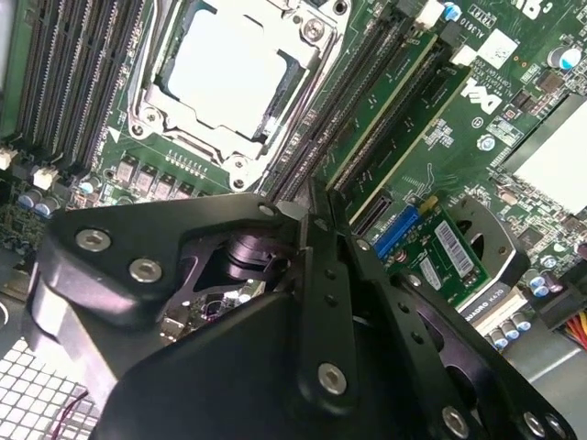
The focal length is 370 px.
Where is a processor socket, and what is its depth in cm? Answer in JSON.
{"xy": [239, 69], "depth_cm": 15.6}
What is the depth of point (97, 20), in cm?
15.3
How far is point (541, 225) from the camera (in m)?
0.197
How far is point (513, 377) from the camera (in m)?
0.094
